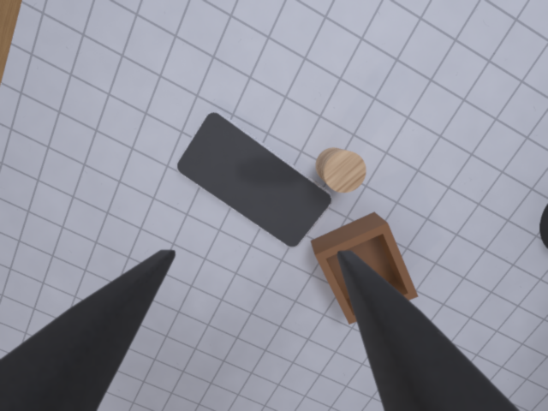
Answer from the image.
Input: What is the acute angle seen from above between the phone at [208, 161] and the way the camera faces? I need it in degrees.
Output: 57°
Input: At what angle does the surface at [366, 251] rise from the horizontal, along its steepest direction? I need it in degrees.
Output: 0°
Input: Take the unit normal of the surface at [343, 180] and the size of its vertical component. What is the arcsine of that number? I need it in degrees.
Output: 90°
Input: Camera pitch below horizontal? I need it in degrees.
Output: 76°
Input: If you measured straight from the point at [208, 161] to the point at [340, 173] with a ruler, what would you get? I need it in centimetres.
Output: 13 cm
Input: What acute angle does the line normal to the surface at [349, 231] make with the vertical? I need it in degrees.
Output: 90°
